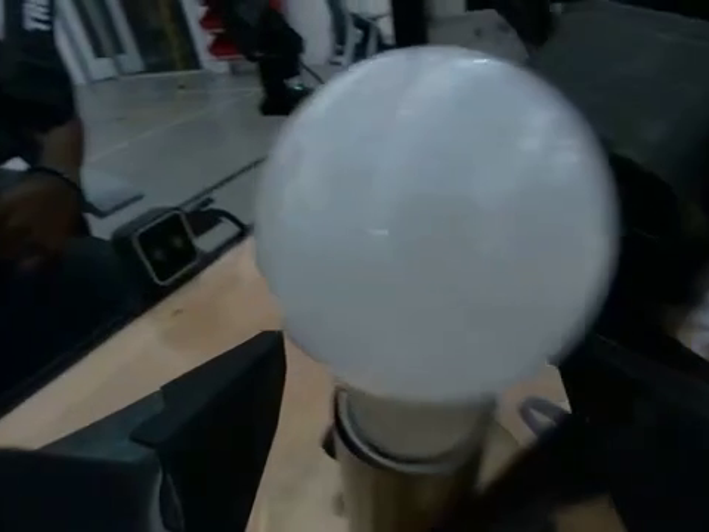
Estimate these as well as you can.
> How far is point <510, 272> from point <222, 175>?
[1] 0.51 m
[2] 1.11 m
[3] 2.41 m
[3]
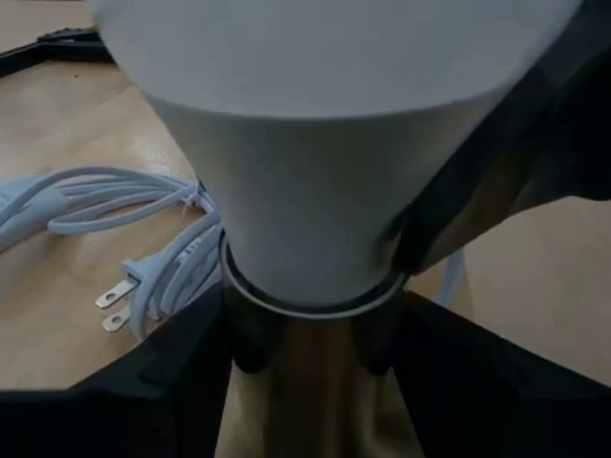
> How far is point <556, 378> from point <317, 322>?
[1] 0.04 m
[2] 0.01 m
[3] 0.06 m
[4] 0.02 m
[1]
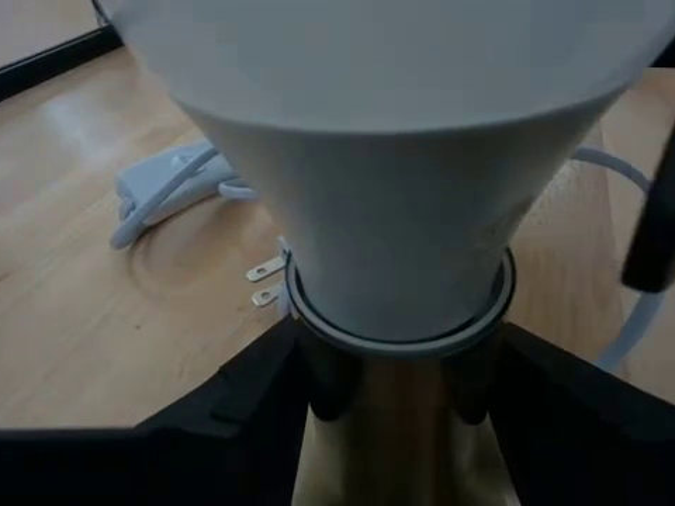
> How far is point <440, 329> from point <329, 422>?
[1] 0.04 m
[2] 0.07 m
[1]
